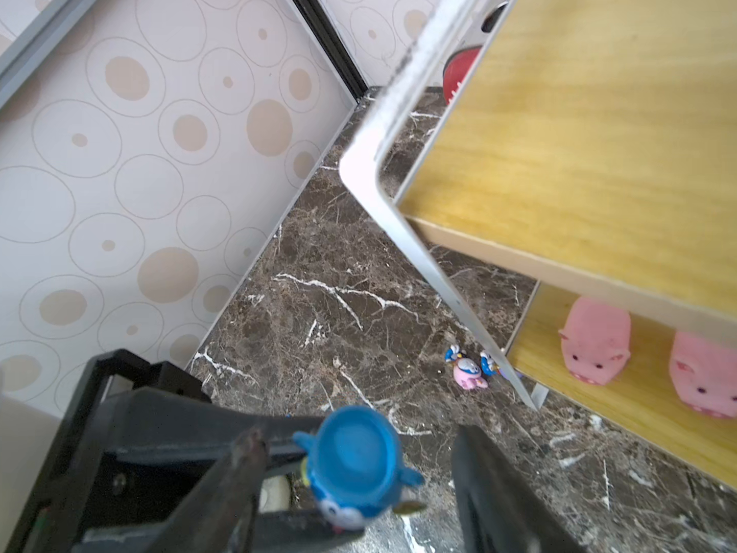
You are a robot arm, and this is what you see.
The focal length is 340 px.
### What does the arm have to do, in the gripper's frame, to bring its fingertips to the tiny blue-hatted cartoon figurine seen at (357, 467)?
Left 0.1 centimetres; down 0.2 centimetres; back 0.5 centimetres

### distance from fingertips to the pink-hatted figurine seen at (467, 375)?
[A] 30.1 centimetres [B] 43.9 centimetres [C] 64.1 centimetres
A

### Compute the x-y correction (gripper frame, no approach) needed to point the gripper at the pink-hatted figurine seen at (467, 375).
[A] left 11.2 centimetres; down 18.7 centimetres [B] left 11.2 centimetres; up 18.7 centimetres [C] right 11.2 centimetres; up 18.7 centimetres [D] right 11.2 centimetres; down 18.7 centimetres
D

